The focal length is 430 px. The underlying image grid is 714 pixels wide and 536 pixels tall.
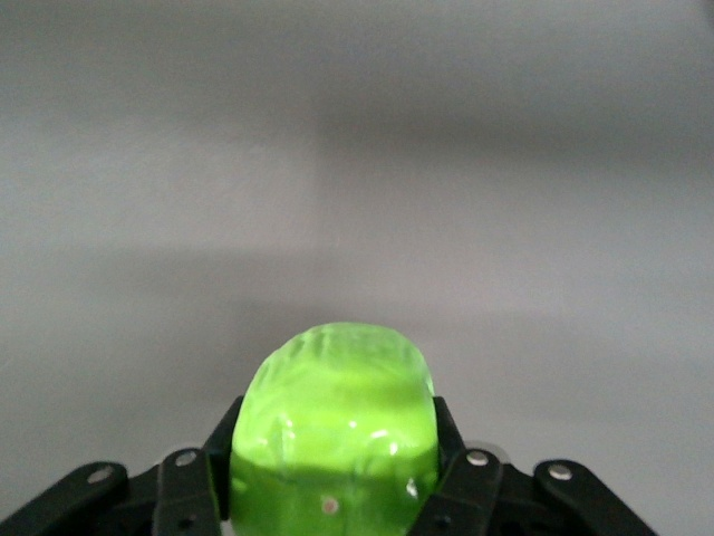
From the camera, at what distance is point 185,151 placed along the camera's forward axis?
29.9 centimetres

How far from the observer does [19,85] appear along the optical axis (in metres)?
0.294

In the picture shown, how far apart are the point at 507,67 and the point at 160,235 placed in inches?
10.46

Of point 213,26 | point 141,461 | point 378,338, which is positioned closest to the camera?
point 378,338

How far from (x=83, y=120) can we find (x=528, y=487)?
341mm

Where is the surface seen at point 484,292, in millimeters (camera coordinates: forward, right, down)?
(309, 89, 16)

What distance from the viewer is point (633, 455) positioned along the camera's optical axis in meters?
0.327

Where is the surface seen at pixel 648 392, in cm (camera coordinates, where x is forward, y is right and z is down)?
(31.9, 21.5, 9.1)

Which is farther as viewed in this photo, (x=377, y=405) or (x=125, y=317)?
(x=125, y=317)

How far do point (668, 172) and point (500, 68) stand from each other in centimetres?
13.6

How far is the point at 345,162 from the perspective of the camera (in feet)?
0.974

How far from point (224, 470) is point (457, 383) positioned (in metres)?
0.228

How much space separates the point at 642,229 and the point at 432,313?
157 mm

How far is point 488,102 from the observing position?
0.288m

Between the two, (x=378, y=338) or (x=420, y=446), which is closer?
(x=420, y=446)

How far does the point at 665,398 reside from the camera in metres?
0.319

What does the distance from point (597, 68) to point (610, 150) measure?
54mm

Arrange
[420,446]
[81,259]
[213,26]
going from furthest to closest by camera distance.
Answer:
[81,259] > [213,26] > [420,446]

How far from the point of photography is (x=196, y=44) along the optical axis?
287mm

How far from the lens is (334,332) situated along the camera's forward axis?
0.140m

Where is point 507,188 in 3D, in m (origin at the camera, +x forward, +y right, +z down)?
(0.297, 0.101, -0.056)

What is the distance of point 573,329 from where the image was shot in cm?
31.2

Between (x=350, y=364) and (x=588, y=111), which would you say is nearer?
(x=350, y=364)
